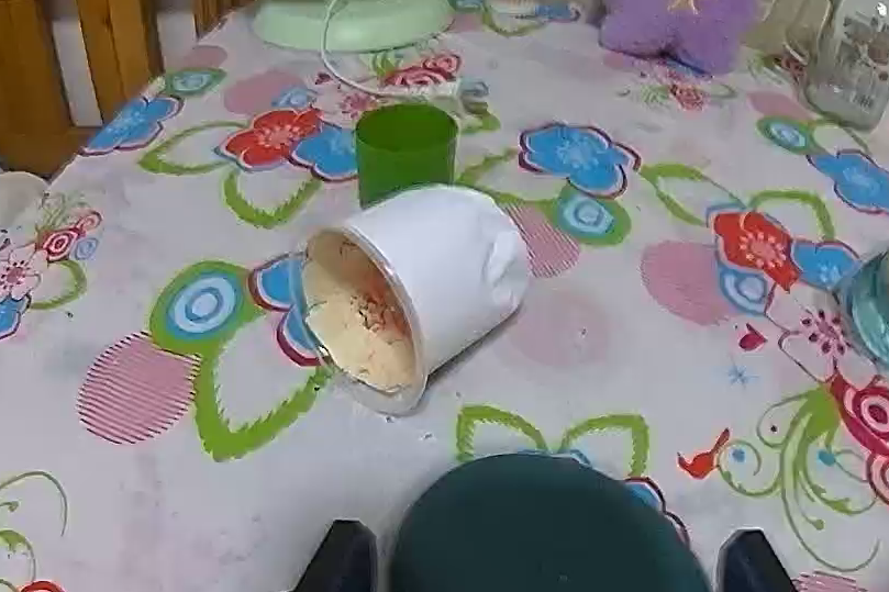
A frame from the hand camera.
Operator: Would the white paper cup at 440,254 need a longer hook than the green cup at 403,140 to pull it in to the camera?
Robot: no
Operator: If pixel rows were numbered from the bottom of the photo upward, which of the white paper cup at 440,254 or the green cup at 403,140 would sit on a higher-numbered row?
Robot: the green cup
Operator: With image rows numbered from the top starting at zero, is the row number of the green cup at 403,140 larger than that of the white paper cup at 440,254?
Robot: no
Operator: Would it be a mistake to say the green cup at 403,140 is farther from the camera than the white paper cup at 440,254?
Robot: no
